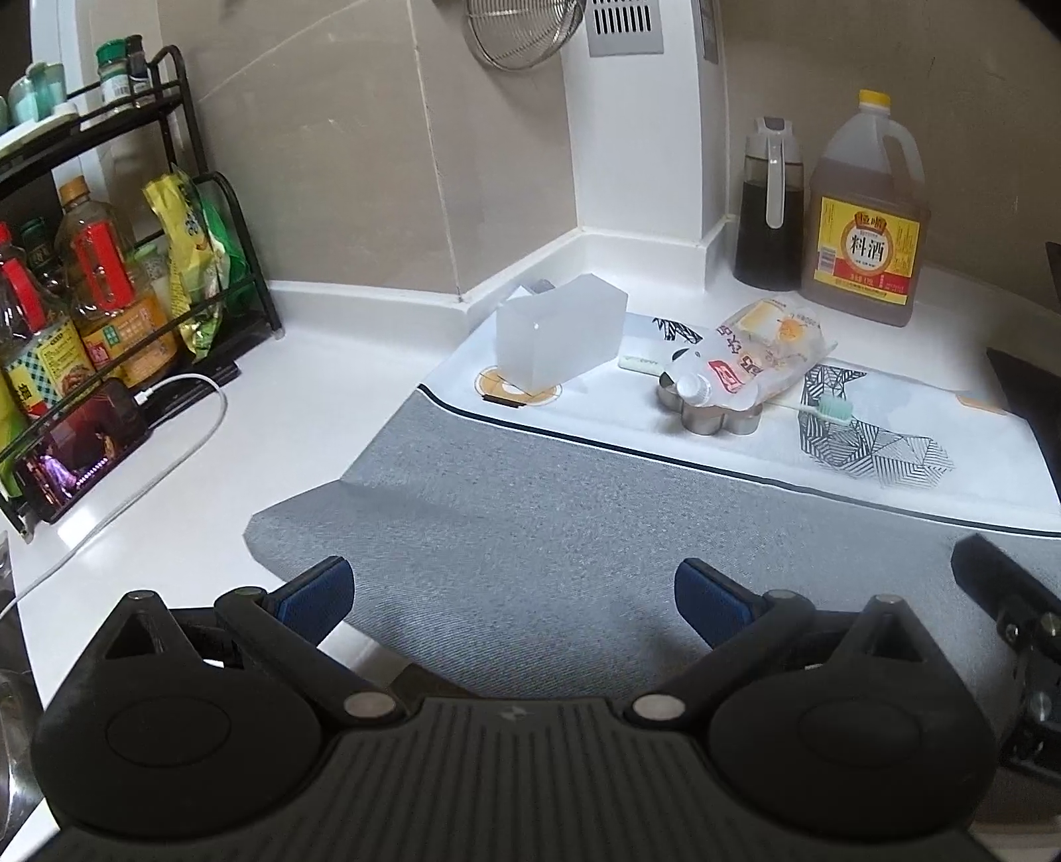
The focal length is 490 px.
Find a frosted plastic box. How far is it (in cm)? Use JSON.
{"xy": [561, 339], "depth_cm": 35.1}
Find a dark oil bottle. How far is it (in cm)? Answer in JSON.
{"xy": [770, 213], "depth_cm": 43.0}
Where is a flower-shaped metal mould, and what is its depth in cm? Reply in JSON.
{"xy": [710, 415], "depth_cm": 30.4}
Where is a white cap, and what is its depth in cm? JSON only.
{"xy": [693, 387], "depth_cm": 29.4}
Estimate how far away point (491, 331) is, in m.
0.402
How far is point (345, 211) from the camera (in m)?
0.409
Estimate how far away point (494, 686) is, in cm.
18.4
